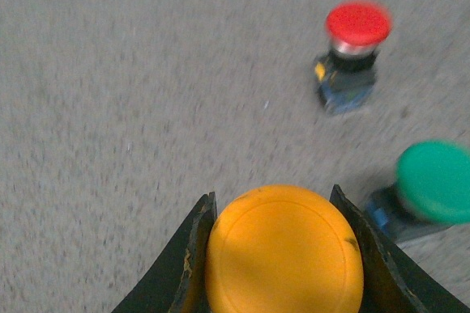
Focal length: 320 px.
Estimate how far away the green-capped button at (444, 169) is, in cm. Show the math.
Actual size: about 3.6 cm
Edges: (444, 141), (444, 222)
Size in pixels = 222 - 141 = 81 px
Depth = focal length * actual size / size in pixels = 320 * 3.6 / 81 = 14.2 cm
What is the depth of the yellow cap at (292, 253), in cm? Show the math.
Actual size: about 3.6 cm
Edges: (207, 253), (360, 253)
Size in pixels = 360 - 207 = 153 px
Depth = focal length * actual size / size in pixels = 320 * 3.6 / 153 = 7.5 cm
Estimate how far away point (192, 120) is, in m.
0.259
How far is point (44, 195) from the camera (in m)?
0.236
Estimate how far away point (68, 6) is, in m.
0.368
